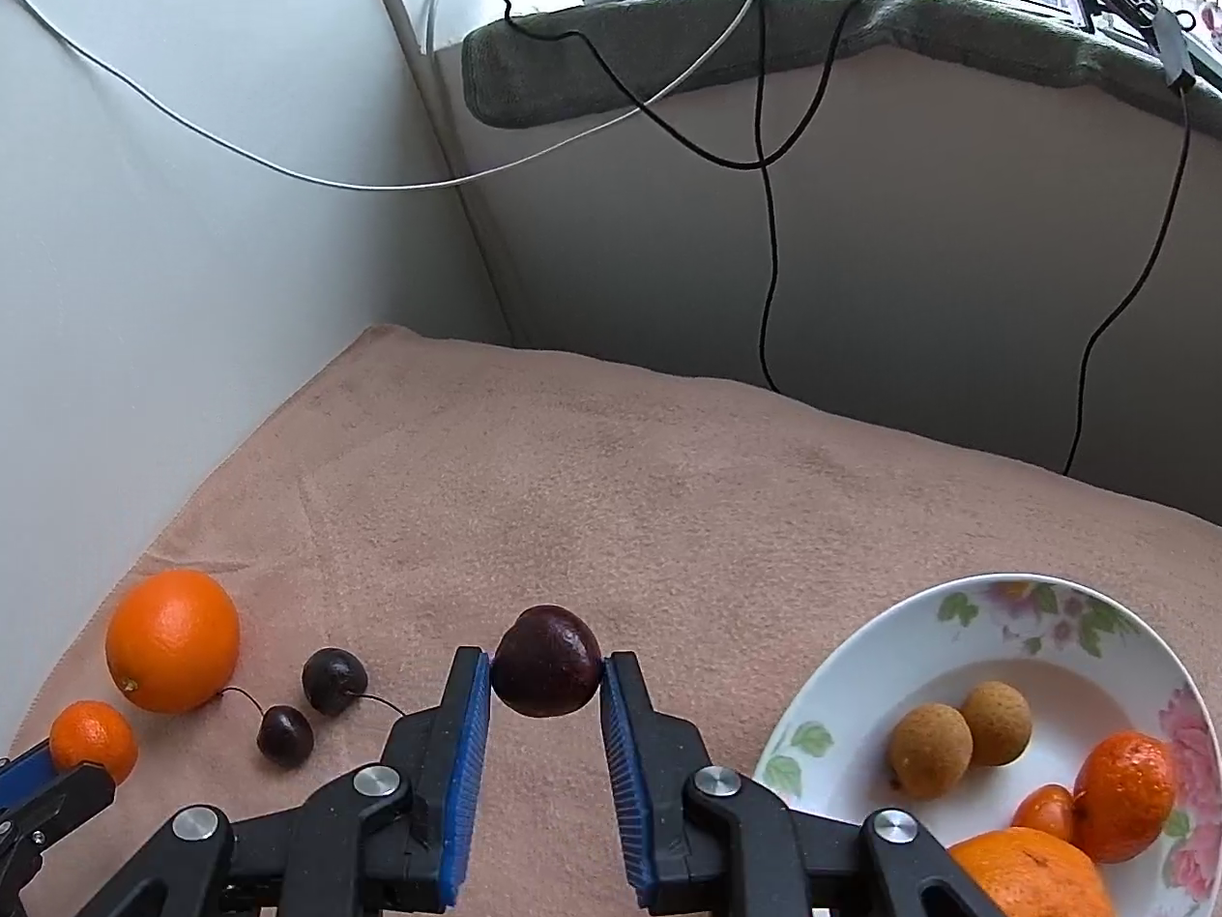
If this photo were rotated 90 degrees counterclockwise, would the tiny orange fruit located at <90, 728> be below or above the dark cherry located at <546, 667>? below
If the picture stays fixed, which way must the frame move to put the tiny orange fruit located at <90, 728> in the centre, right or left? left
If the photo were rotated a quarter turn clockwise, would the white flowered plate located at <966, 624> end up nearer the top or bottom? bottom
